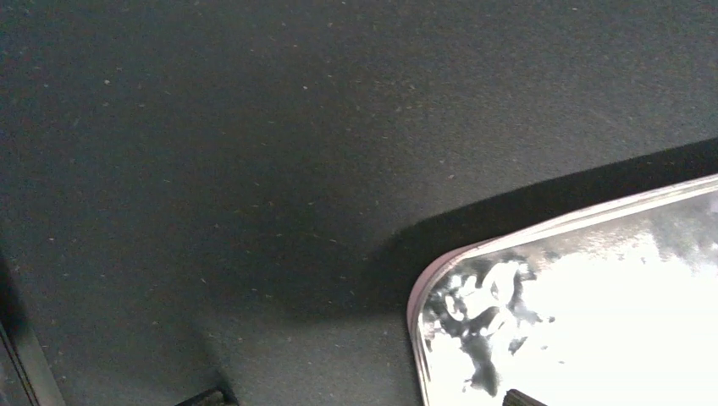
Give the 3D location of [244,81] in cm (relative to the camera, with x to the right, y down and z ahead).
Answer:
(-3.0, -3.2, 9.5)

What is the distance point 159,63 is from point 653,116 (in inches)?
5.42

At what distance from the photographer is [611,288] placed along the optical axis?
0.111 metres

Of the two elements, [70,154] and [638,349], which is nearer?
[70,154]

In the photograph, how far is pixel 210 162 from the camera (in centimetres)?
9.8

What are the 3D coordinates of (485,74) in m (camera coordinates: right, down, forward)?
(0.034, -0.036, 0.100)

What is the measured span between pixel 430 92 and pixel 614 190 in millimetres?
63

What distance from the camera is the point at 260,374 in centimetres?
10.9

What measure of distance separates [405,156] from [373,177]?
0.034ft

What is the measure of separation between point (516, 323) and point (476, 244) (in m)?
0.029

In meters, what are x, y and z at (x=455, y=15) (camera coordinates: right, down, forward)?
(0.025, -0.050, 0.097)

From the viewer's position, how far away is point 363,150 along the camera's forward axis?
10.1 centimetres

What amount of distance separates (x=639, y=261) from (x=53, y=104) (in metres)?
0.168

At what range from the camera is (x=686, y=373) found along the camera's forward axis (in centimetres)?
12.0

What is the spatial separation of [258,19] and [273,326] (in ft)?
0.274

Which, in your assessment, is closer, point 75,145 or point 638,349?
point 75,145

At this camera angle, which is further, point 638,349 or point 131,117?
point 638,349

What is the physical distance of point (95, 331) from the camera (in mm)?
103

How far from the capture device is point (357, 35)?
0.313 ft

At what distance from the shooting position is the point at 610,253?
0.357 feet

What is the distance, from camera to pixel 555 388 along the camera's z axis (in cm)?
11.5
